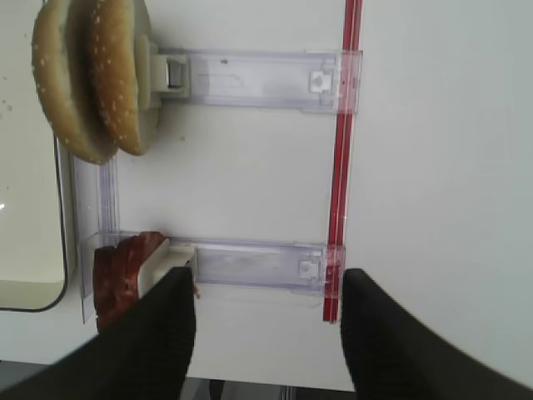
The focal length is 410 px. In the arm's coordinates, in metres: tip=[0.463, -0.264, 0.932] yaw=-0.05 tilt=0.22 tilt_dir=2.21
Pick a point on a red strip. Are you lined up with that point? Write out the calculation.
Red strip: at (352, 20)
Spot straight below the gripper: (299, 185)
Gap right in the image ≈ 0.030 m
Gap up in the image ≈ 0.107 m
Image right, in the arm's axes = (cos(yaw), sin(yaw)) = (cos(-0.05), sin(-0.05)) = (0.999, -0.050)
Image up, in the arm's axes = (-sin(yaw), cos(yaw)) = (0.050, 0.999)
Move = gap right · image right + gap up · image up = 0.030 · (0.999, -0.050) + 0.107 · (0.050, 0.999) = (0.035, 0.105) m
Goal = tip + move = (0.463, -0.264) + (0.035, 0.105) = (0.498, -0.159) m
Distance to move = √(0.035² + 0.105²) = 0.111 m
Lined up (within 0.02 m)? 0.111 ≥ 0.02, so no
